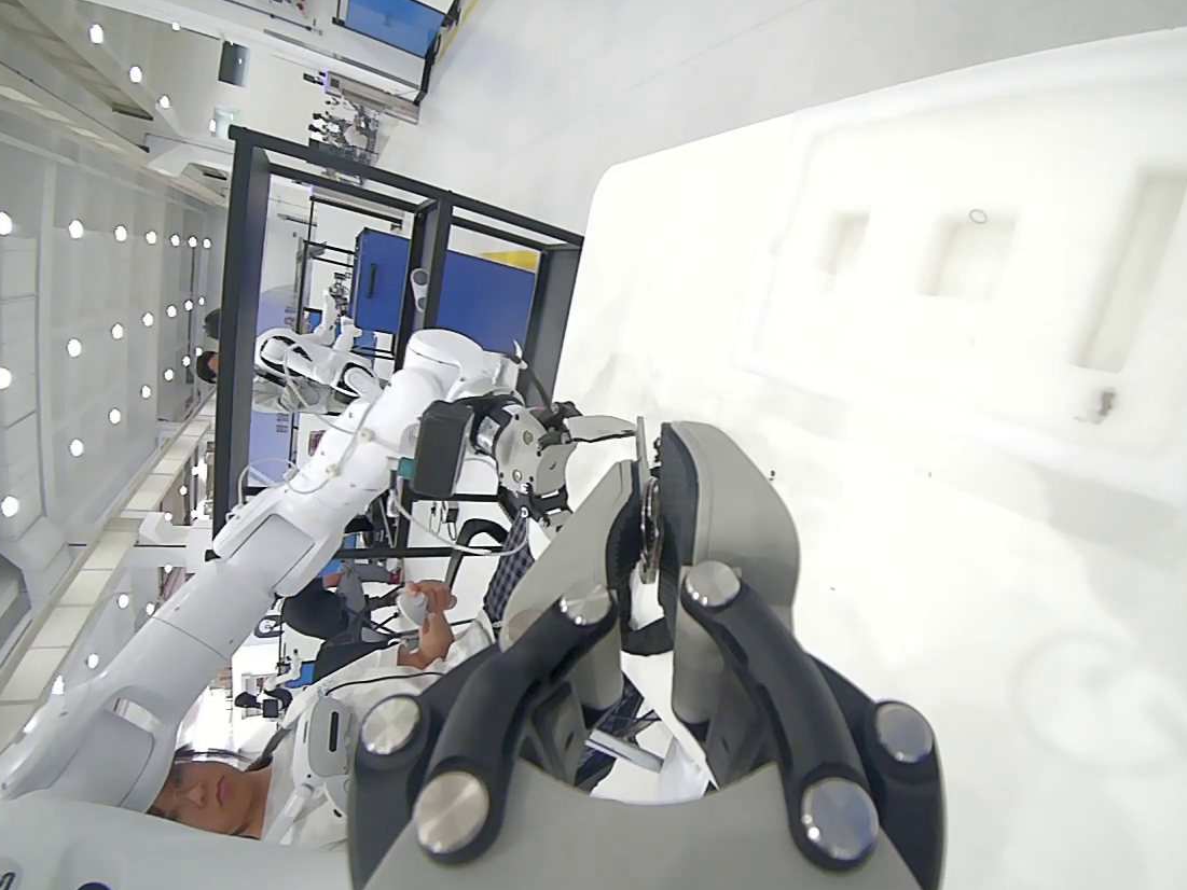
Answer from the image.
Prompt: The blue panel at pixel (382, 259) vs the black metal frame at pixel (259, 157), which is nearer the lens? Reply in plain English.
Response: Should be the black metal frame.

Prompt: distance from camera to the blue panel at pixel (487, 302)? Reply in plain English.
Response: It's 2.126 m away.

